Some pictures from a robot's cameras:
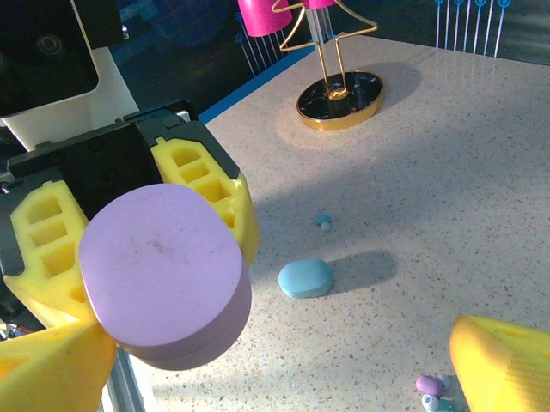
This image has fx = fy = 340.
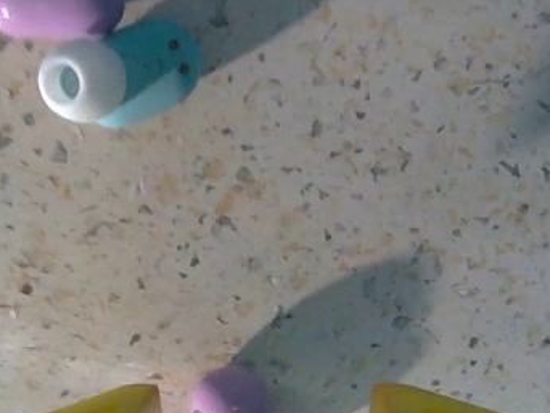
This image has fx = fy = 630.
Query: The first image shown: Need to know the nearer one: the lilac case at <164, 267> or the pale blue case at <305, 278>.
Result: the lilac case
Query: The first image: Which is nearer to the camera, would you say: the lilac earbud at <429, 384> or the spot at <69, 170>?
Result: the spot at <69, 170>
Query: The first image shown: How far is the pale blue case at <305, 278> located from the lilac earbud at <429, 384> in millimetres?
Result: 149 millimetres
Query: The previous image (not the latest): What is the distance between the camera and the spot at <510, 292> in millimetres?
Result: 315 millimetres
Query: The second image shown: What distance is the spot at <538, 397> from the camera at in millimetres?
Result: 143 millimetres
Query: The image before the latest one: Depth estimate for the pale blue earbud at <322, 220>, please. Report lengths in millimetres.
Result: 433 millimetres
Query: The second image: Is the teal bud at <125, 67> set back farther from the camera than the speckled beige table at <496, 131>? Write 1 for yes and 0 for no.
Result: 0
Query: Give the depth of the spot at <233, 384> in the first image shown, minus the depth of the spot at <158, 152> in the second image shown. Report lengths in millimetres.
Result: 231 millimetres
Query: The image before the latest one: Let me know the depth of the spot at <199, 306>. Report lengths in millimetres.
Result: 82 millimetres
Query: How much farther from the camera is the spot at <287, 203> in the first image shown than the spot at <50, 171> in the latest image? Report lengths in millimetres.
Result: 382 millimetres
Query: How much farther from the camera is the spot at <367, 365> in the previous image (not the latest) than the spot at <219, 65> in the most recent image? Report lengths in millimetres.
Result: 204 millimetres
